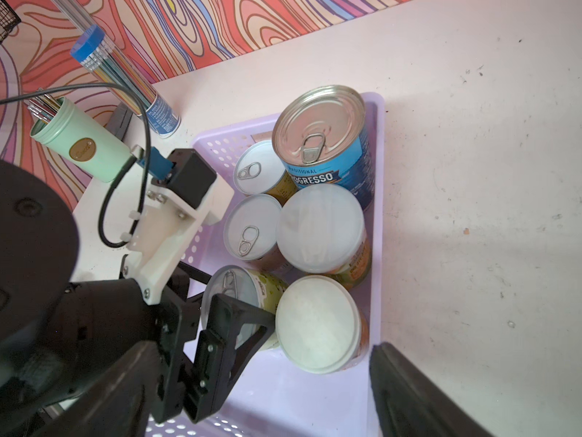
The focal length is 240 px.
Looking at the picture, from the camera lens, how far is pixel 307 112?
24.1 cm

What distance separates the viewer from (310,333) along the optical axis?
7.53 inches

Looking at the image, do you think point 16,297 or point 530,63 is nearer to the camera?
point 16,297

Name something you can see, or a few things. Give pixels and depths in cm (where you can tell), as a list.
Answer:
- white-topped can (319,326): 19.1 cm
- green-labelled pull-tab can (232,291)
- wide blue-labelled can (323,124): 23.0 cm

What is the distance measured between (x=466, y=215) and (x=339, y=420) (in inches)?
8.57

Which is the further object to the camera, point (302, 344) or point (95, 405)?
point (302, 344)

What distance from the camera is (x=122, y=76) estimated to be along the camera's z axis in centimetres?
42.9

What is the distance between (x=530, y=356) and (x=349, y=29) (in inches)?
19.92

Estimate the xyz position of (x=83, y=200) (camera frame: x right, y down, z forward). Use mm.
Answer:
(-531, -42, 575)

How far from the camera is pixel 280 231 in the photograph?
0.229m

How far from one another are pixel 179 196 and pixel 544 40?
436 mm

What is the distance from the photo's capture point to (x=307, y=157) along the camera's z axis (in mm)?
221

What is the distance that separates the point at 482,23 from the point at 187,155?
43.5cm

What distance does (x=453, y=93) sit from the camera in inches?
12.86

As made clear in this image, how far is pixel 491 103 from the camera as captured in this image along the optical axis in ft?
0.991

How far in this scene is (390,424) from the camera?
0.086m

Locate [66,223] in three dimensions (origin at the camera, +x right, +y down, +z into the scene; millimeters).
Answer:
(-80, 1, 79)

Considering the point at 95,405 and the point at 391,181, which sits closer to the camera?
the point at 95,405
